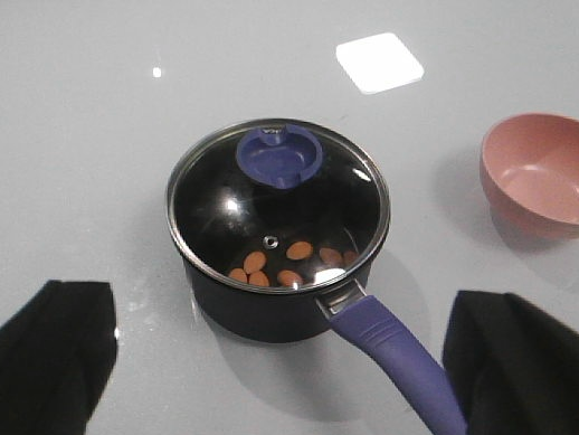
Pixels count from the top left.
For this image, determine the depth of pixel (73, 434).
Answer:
8.4 cm
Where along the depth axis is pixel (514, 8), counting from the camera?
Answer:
74.3 cm
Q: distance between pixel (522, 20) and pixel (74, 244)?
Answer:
62.1 cm
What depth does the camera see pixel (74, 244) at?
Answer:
49.5 cm
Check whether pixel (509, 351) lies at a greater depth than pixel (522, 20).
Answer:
No
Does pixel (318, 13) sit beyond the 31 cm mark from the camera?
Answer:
Yes
